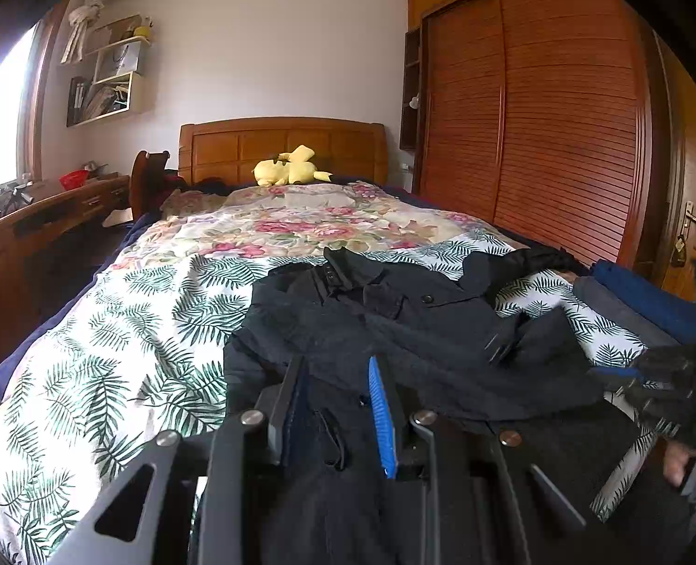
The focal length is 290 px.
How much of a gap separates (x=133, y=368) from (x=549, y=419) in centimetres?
54.5

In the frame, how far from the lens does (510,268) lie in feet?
1.970

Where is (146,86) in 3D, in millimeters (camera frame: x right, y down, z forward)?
(-1416, -1420, 1273)

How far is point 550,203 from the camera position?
2.900ft

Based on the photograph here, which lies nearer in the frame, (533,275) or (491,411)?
(491,411)

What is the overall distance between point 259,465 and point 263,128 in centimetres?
203.8

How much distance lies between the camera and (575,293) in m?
0.533

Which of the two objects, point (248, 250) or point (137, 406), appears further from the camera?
point (248, 250)

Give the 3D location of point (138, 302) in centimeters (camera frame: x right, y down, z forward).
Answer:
(-43.1, 3.8, 47.1)

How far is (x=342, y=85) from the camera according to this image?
1762 millimetres

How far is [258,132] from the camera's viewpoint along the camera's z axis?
5.523ft

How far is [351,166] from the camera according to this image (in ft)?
6.378

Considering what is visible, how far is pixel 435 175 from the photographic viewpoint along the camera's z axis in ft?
5.392

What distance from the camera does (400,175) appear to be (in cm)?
219.5

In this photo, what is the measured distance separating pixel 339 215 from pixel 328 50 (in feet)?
4.816

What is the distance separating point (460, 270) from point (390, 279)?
0.243 meters

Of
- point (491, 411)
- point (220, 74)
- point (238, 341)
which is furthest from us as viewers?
point (220, 74)
